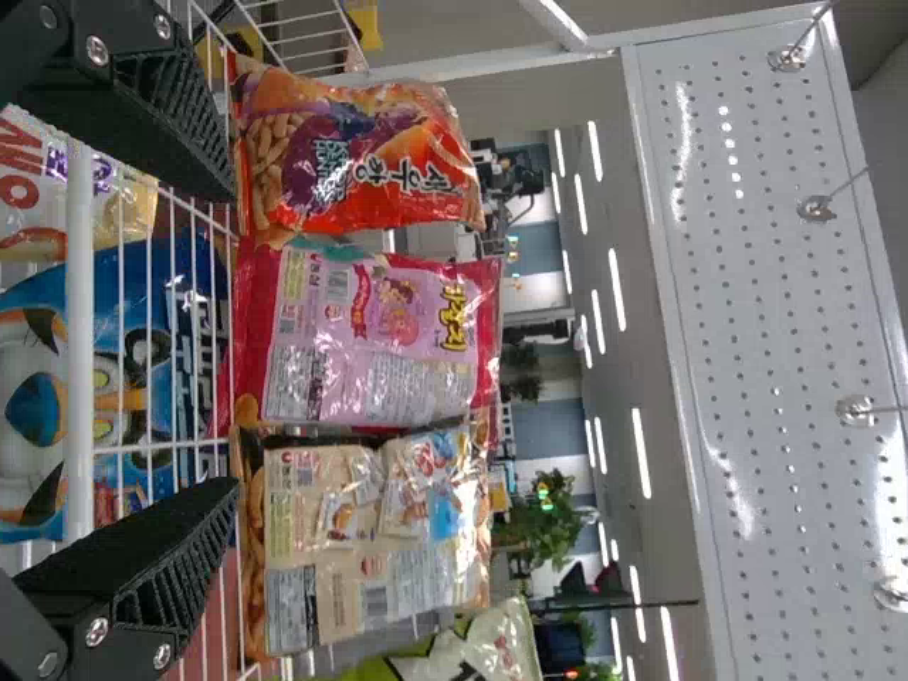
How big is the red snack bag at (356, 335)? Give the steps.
True size ≈ 22.3 cm
Edges: (234, 329), (498, 344)
Size in pixels = √((498 − 234)² + (344 − 329)²) = 264 px
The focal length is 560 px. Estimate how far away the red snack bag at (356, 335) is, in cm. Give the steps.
Distance from the camera = focal length × true size ÷ size in pixels = 560 × 22.3 ÷ 264 = 47.3 cm
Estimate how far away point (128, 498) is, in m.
0.432
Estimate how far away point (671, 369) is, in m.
0.452
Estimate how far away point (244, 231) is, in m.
0.429
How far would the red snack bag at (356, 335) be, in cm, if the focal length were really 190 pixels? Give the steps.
Distance from the camera = focal length × true size ÷ size in pixels = 190 × 22.3 ÷ 264 = 16.0 cm
